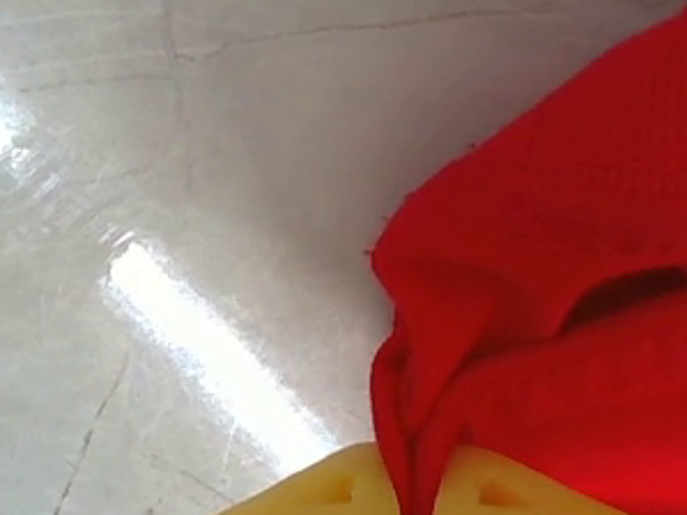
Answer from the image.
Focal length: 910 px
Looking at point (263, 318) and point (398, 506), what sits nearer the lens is point (398, 506).
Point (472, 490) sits 82 millimetres from the camera.
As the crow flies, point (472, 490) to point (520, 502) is 5 millimetres.
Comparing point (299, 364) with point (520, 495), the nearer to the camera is point (520, 495).
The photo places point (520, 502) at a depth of 80 millimetres.
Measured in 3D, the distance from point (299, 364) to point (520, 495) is 36 millimetres.
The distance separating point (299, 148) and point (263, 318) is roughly 22 millimetres.
